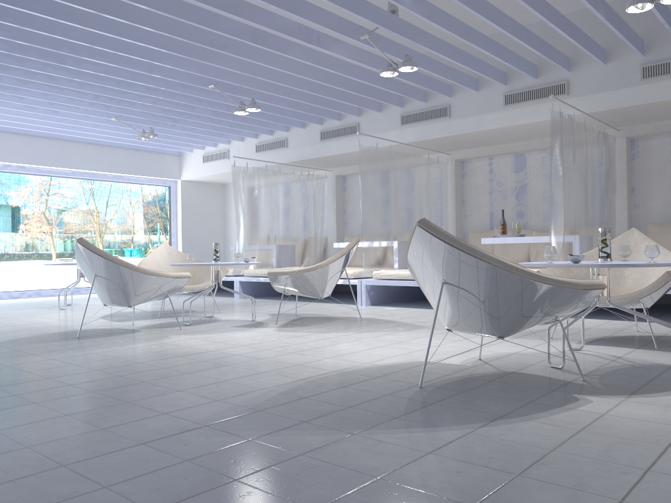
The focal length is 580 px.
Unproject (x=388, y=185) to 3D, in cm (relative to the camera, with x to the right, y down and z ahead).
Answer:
(64, -80, 703)

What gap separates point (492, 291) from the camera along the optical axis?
2511mm

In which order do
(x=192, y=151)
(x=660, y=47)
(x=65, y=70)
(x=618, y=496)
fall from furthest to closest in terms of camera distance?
(x=192, y=151), (x=65, y=70), (x=660, y=47), (x=618, y=496)

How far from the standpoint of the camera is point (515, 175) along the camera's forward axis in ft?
25.3

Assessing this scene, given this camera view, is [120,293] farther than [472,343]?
Yes

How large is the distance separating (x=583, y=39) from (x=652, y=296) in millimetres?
2847

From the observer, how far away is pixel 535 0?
14.7 feet

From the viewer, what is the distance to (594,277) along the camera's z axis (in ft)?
10.2

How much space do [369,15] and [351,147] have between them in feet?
11.2

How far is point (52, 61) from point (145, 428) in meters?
4.68

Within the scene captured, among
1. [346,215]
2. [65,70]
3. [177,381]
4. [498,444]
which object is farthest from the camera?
[346,215]

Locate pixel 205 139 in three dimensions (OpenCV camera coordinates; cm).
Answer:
(-210, -180, 937)

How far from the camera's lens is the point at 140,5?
4282 millimetres

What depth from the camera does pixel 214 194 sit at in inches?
443

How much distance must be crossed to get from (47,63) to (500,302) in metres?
5.31

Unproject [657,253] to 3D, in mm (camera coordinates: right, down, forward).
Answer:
(1576, 11, 2844)

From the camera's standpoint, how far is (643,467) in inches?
63.0

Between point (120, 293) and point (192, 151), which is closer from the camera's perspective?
point (120, 293)

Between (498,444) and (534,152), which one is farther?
(534,152)

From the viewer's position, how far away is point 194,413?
222 cm

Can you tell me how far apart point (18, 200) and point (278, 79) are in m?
6.43

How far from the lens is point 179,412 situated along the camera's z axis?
2245 millimetres

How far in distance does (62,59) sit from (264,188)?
11.3 ft
